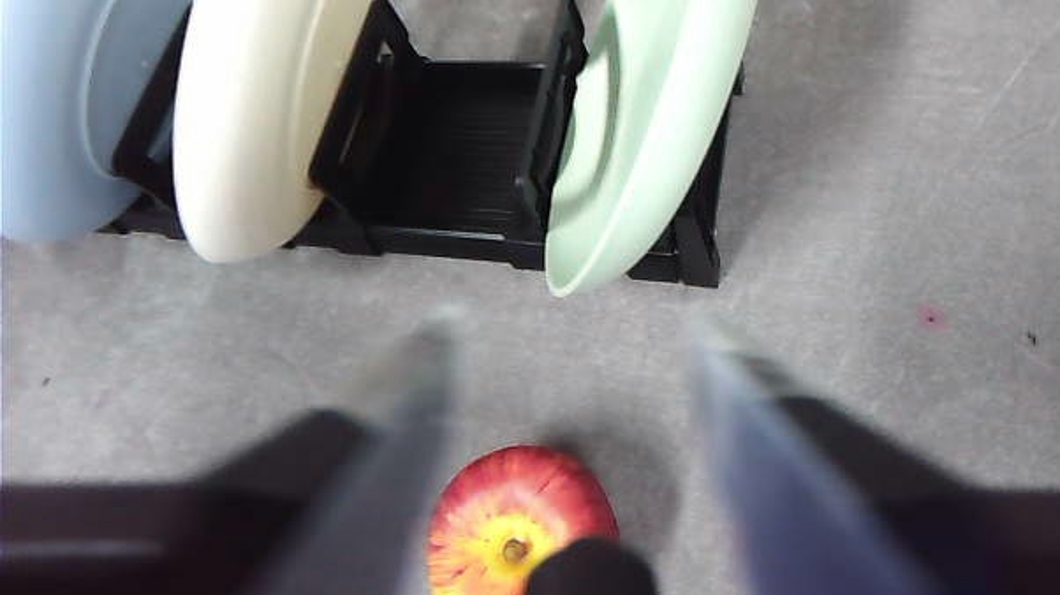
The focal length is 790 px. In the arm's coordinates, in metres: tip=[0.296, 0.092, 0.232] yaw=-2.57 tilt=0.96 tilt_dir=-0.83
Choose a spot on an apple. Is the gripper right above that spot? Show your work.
Apple: pixel (504, 520)
Spot straight below the gripper: (703, 544)
Gap right in the picture ~ -0.066 m
Gap up in the picture ~ 0.002 m
Picture right, in the arm's axes = (cos(yaw), sin(yaw)) = (cos(-2.57), sin(-2.57)) = (-0.841, -0.541)
Picture up, in the arm's axes = (-sin(yaw), cos(yaw)) = (0.541, -0.841)
Move = gap right * picture right + gap up * picture up = -0.066 * (-0.841, -0.541) + 0.002 * (0.541, -0.841) = (0.057, 0.034) m
New position = tip + move = (0.296, 0.092) + (0.057, 0.034) = (0.353, 0.126) m
Distance to move = sqrt(0.057**2 + 0.034**2) = 0.066 m
Lined up (within 0.02 m)? 0.066 >= 0.02, so no
